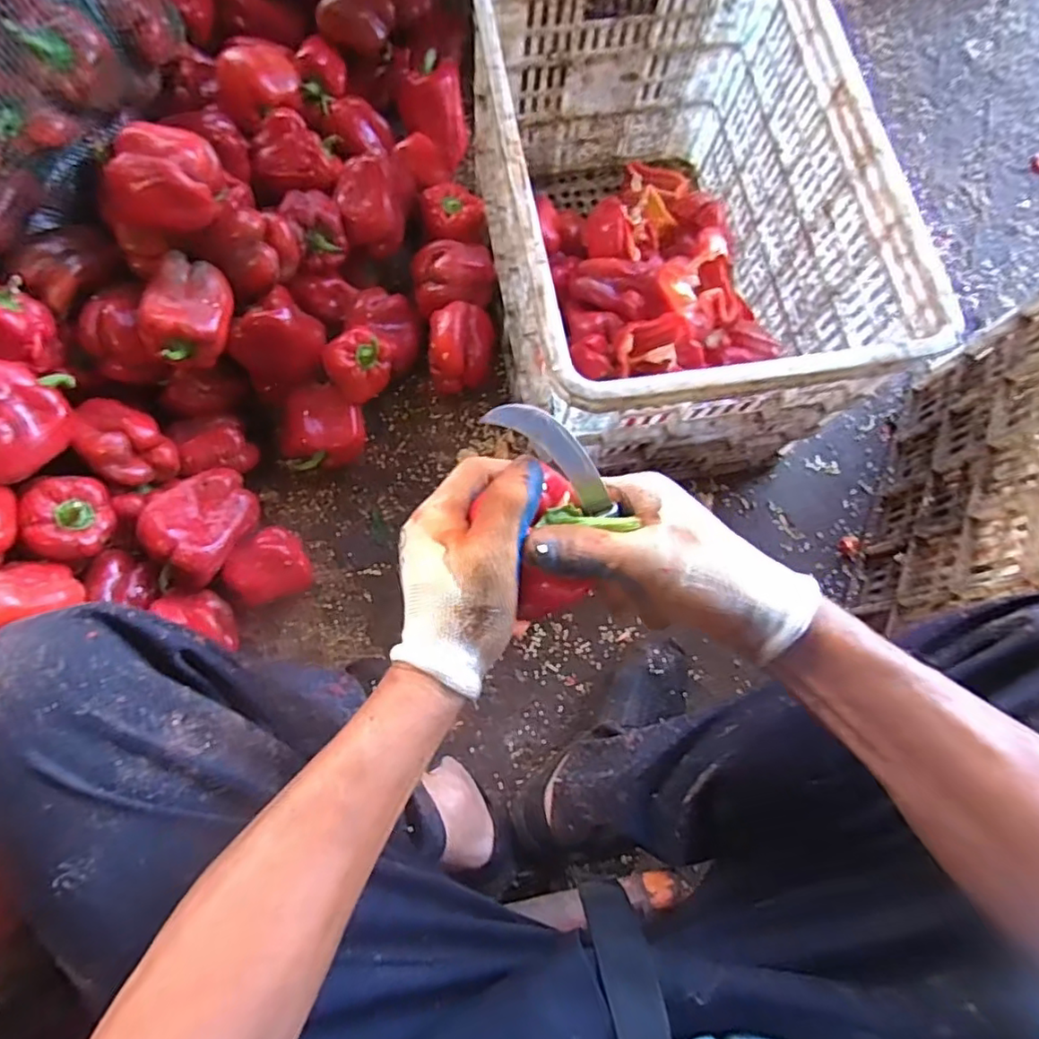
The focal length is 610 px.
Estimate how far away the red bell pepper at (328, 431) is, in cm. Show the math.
Opposite edges: (278, 433), (367, 433)
Physical span ≈ 11.2 cm
Apparent span = 367 − 278 = 89 px
Depth = focal length × physical span ÷ apparent span = 610 × 11.2 ÷ 89 = 76.8 cm
